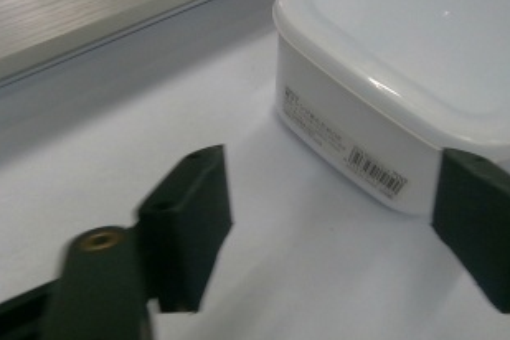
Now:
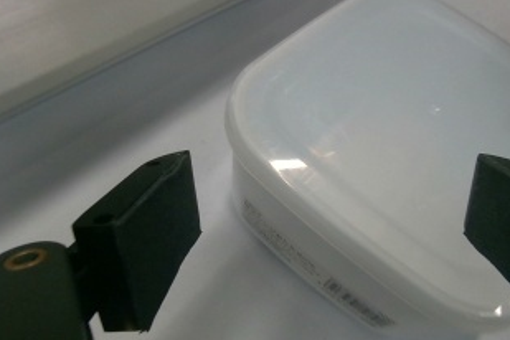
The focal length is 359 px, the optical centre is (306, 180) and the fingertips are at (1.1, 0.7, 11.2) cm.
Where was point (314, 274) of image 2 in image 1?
[340, 150]
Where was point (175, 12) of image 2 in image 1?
out of view
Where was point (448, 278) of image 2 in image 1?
[460, 122]
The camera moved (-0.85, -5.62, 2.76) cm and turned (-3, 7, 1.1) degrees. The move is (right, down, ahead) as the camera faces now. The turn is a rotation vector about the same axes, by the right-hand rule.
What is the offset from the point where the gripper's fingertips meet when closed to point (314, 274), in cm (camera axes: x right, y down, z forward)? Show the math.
Same point in image 1: (340, 150)
Lens distortion: small
Without the rotation = (340, 150) rotated by (3, -7, -1.1) degrees = (295, 131)
Parallax in y = 131 - 274 = -143 px
Pixels from centre = 131 - 180 = -49 px
Depth = (focal length · move down - pixels from centre · move ahead) / parallax = (359 · (-5.62) - (-49) · 2.76) / (-143) = (-2017.58 - (-135.24)) / (-143) = -1882.34 / (-143) = 13.2 cm
Right of the camera = (x - centre x) · depth / focal length = (314 - 306) · 13.2 / 359 = 0.3 cm
Down from the camera = (y - centre y) · depth / focal length = (274 - 180) · 13.2 / 359 = 3.5 cm
Offset = (right, down, depth) - fingertips = (0.3, 3.5, 13.2) - (1.1, 0.7, 11.2) = (-0.8, 2.8, 2.0) cm
Would the fingertips close on that exact spot? no
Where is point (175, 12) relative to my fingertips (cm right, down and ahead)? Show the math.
Same point in image 1: out of view, so can't triangulate
Depth by eye ≈ 18.9 cm
Right of the camera ≈ -7.0 cm
Down from the camera ≈ -9.0 cm
Offset = (right, down, depth) - fingertips = (-7.0, -9.0, 18.9) - (1.1, 0.7, 11.2) = (-8.1, -9.7, 7.7) cm
Would the fingertips close on that exact spot? no
